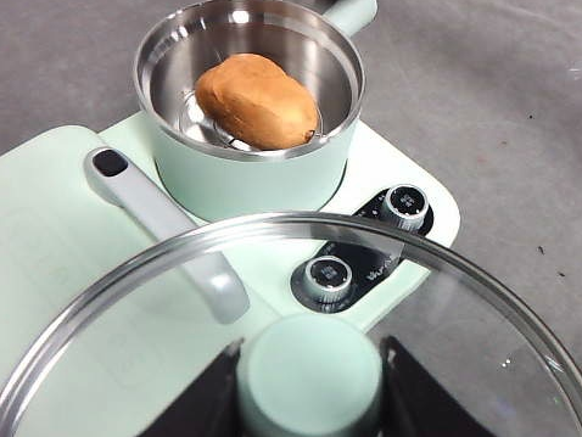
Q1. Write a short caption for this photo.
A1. A gripper holds a clear lid by its knob above a pale green electric cooker.

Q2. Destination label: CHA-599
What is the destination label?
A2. The destination label is CHA-599.

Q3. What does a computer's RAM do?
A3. RAM temporarily holds the data and programs a computer is currently using.

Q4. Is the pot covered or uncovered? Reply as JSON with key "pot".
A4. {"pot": "uncovered"}

Q5. Compare the spot at pixel 297,331 with the spot at pixel 185,227: which one is closer to the camera?
A5. spot at pixel 297,331

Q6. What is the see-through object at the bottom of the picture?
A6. It is a clear lid with a metal rim and a pale green knob.

